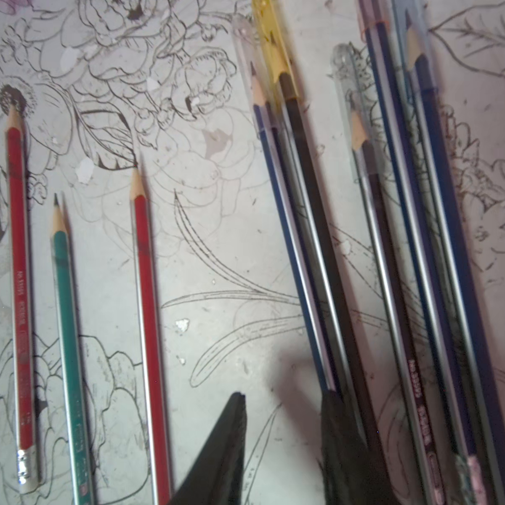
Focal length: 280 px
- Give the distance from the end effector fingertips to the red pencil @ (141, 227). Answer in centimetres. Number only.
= 9.1
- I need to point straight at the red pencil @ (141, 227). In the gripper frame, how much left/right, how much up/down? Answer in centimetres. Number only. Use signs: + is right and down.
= (-6.2, -4.0)
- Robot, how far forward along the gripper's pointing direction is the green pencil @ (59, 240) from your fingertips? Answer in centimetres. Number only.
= 6.0
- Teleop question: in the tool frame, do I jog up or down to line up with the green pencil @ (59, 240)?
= up
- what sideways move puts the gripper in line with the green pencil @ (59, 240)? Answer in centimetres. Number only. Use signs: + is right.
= -10.8
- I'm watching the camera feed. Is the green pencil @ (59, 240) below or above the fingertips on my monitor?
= above
